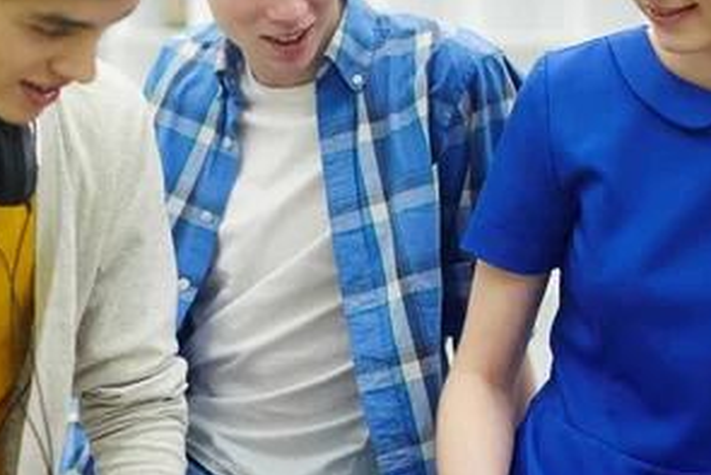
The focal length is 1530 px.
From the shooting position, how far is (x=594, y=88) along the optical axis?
52.2 inches

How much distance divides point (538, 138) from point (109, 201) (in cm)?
38

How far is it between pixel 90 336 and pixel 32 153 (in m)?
0.22

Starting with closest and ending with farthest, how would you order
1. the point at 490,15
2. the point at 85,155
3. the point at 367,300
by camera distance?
1. the point at 85,155
2. the point at 367,300
3. the point at 490,15

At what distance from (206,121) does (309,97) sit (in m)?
0.12

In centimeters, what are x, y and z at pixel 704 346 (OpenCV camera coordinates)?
(28, 9, 125)

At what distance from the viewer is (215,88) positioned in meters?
1.72

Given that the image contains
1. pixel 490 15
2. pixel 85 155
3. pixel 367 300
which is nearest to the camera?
pixel 85 155

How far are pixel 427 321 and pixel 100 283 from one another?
0.40 metres

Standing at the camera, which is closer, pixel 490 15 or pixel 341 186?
pixel 341 186

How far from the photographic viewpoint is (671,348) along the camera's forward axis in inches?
49.8

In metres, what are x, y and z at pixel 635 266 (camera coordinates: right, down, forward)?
(0.23, 0.02, 1.27)

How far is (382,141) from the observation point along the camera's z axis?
162cm

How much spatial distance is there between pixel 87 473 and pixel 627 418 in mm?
688

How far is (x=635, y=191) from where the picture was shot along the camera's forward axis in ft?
4.21

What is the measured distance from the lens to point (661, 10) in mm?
1222

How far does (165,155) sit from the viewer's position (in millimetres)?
1718

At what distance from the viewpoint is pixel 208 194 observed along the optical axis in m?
1.69

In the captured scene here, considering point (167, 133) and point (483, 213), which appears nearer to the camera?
point (483, 213)

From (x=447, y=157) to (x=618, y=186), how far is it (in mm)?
362

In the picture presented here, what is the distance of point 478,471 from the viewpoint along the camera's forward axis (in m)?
1.35

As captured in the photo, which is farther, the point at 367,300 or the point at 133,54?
the point at 133,54

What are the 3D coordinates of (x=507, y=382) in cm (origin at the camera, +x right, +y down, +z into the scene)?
(14, 13, 142)
